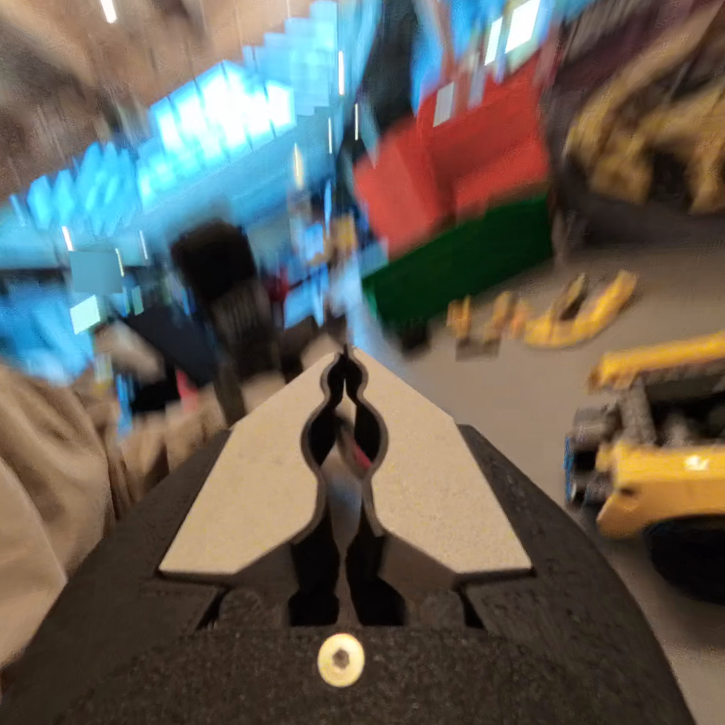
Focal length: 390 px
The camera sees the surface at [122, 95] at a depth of 4431 mm.
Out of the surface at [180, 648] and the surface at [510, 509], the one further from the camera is the surface at [510, 509].
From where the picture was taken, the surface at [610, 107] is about 459 mm away.
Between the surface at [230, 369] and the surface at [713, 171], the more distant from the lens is the surface at [713, 171].
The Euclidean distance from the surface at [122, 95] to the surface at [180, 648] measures 5896 mm.
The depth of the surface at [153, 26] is 4254 mm.
